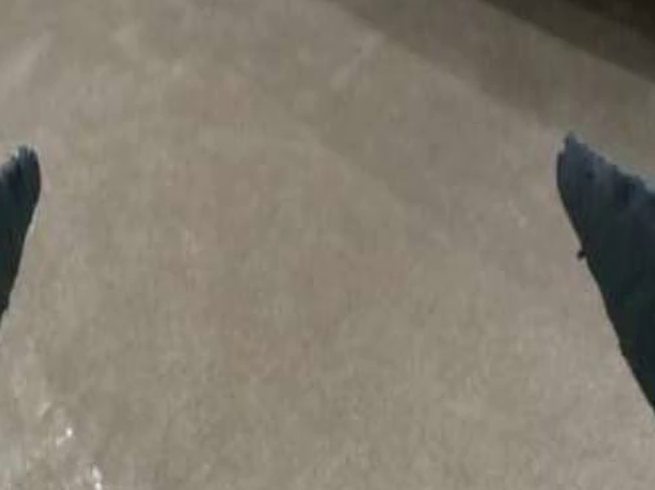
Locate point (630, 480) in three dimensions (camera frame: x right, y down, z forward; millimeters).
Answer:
(345, 201, 812)

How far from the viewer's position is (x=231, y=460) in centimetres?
81.7

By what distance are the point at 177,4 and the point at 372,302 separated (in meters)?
0.812

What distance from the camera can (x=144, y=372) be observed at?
2.916ft

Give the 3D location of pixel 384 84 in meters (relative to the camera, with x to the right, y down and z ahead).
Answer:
(0.106, -0.236, 1.263)

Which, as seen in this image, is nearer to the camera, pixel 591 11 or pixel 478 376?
pixel 478 376

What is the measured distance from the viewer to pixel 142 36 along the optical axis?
1.389 meters

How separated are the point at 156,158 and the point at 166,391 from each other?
396mm

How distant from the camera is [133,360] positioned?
900 mm

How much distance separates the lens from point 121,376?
2.906ft

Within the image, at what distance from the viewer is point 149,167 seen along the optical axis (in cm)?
113.6

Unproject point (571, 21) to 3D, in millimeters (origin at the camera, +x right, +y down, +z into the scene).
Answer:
(495, -347, 1370)

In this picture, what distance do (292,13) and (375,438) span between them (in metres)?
0.827

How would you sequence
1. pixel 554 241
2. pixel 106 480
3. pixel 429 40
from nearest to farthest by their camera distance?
pixel 106 480
pixel 554 241
pixel 429 40

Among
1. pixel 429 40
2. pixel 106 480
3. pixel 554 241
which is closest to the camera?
pixel 106 480

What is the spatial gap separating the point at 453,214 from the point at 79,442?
2.019 ft

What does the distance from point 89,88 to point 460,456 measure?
905mm

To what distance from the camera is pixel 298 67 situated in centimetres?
130.6

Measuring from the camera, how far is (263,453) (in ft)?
2.697

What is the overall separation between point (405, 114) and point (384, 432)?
0.516m

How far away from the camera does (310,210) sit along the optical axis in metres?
1.070
